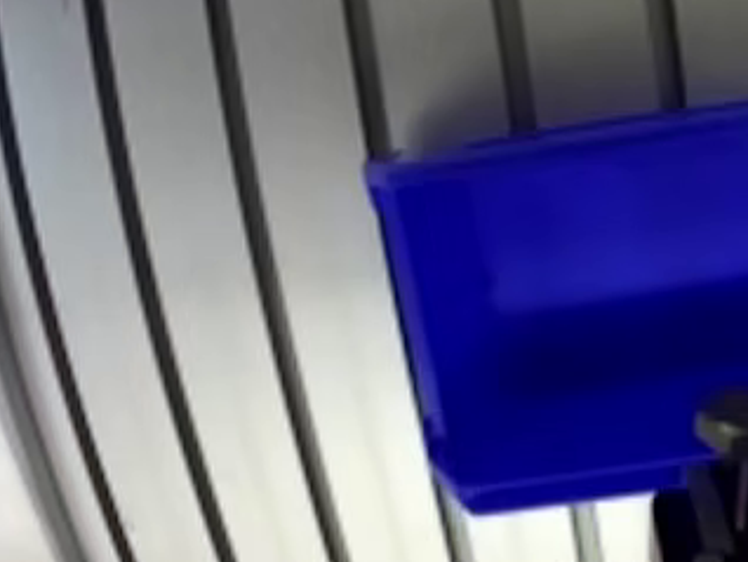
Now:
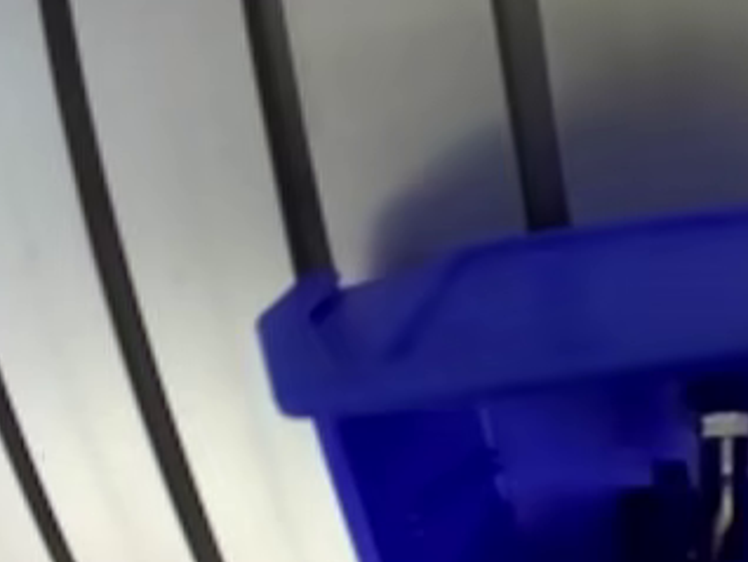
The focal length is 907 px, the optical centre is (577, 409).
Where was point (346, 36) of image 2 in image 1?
[406, 14]
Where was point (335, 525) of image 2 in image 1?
[378, 330]
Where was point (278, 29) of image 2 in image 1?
[362, 10]
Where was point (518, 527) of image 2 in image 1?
[501, 324]
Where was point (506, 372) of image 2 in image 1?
[507, 149]
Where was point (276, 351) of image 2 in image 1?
[379, 160]
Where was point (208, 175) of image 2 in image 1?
[313, 95]
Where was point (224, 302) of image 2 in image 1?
[317, 176]
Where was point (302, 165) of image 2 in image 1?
[373, 92]
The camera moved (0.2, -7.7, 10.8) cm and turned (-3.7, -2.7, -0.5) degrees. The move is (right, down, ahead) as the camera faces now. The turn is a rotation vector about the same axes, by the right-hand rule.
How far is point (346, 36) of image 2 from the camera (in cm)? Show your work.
In image 1: (406, 14)
Lens distortion: too large to triangulate
Depth by eye ≈ 16.1 cm
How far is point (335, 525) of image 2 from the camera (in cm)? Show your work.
In image 1: (378, 330)
Lens distortion: too large to triangulate
Depth by eye ≈ 20.9 cm
